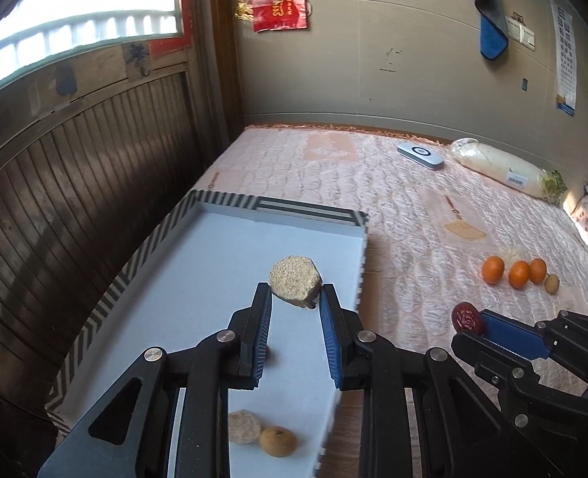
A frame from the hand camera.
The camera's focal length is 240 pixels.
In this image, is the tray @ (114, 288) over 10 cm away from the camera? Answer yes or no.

yes

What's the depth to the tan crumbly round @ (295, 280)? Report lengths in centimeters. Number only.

11.9

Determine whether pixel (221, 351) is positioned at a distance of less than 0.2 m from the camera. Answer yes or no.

yes

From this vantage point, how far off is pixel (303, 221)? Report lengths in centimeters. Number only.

27.6

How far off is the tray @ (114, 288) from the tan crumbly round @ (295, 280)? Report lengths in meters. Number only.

0.193

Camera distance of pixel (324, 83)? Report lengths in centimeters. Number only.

62.1

